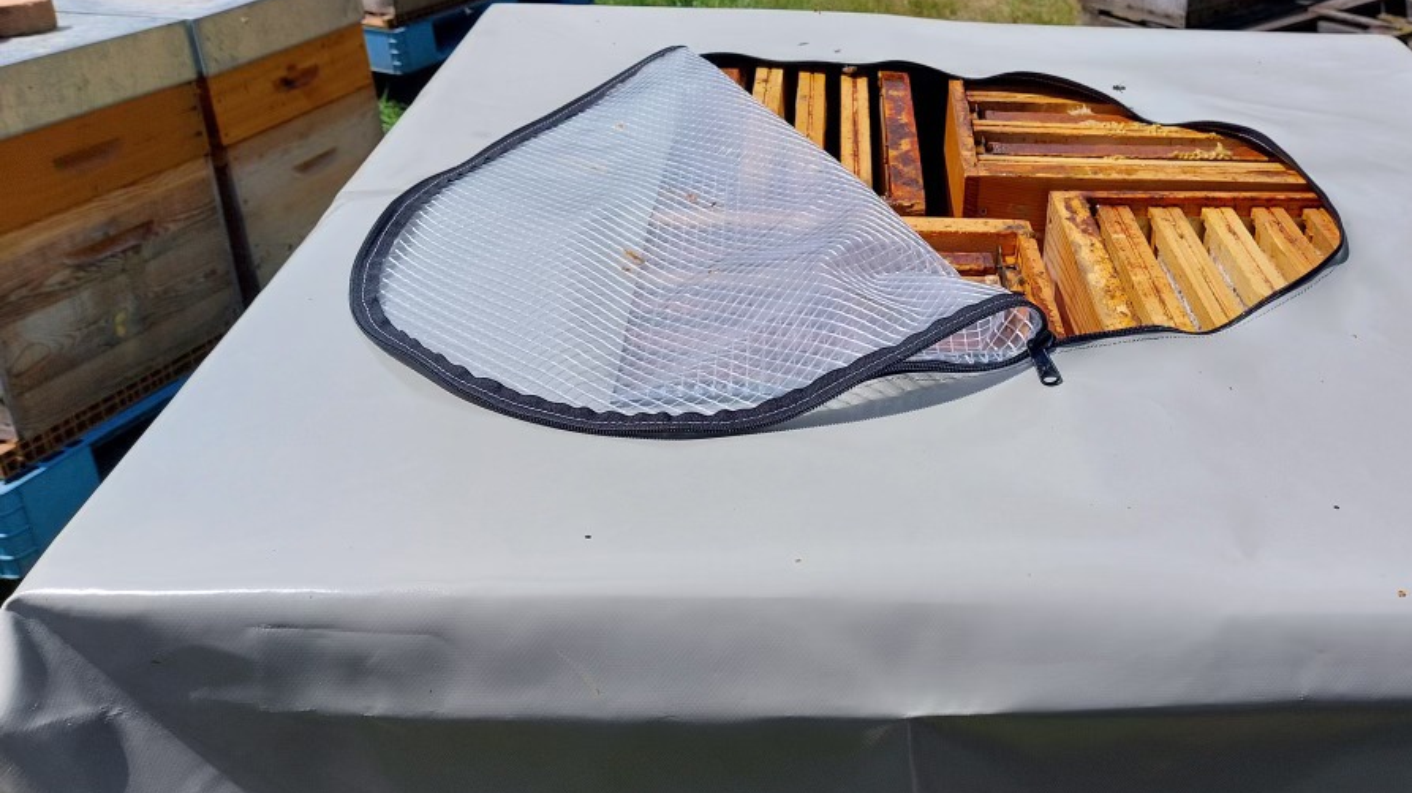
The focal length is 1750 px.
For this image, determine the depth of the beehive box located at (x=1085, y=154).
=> Its depth is about 198.1 cm.
